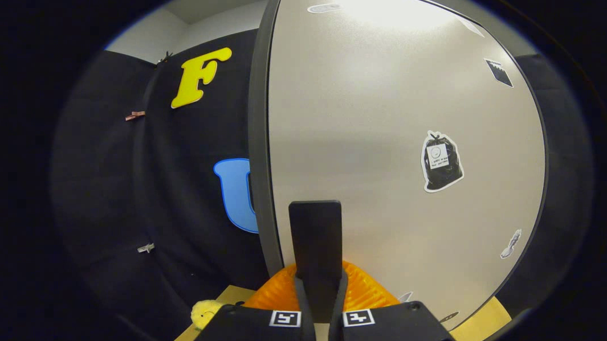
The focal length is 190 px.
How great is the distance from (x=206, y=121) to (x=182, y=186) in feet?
0.988

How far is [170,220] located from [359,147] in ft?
2.723

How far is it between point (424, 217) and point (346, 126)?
103mm

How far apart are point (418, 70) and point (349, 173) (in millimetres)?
120

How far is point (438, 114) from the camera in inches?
4.51

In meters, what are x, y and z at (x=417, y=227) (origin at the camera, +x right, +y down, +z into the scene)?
(0.092, 0.053, 0.124)

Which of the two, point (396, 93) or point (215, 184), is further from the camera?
point (215, 184)

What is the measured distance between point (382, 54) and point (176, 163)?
2.522ft

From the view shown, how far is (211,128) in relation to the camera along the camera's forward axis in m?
0.624

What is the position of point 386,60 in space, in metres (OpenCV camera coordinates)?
(0.064, -0.107, 0.117)

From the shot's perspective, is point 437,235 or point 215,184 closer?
point 437,235

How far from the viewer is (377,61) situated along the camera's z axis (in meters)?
0.118

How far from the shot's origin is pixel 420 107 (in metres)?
0.116

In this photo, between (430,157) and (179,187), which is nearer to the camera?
(430,157)

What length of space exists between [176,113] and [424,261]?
89.9 cm

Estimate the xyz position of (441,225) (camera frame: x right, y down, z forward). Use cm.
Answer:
(11.8, 5.2, 12.1)

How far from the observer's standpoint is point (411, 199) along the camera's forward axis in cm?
12.3

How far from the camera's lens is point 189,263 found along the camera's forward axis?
2.059ft

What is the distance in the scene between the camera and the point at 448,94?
0.111 meters

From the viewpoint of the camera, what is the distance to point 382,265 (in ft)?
0.427

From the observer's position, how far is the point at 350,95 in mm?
123
